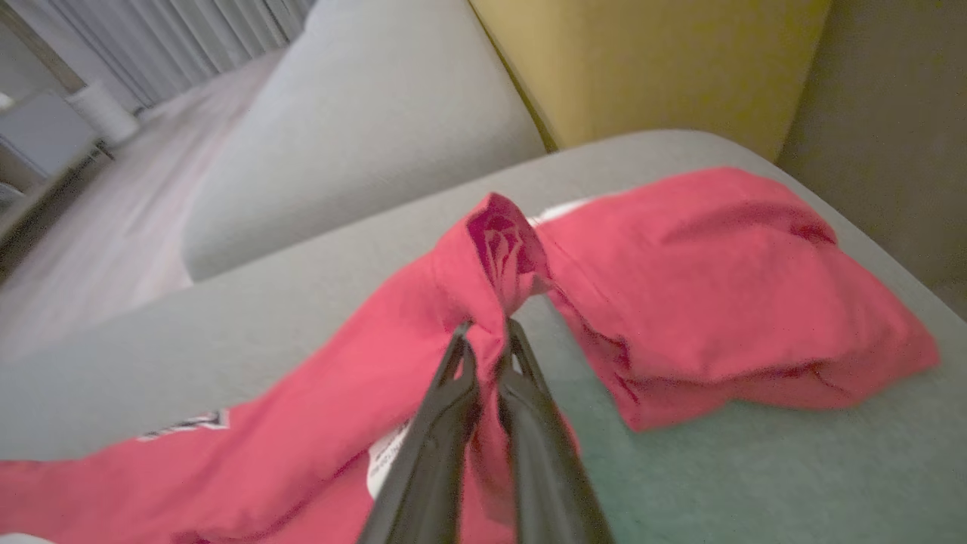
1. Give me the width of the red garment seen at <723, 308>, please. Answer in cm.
15.0 cm
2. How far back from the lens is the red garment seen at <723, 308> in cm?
16.4 cm
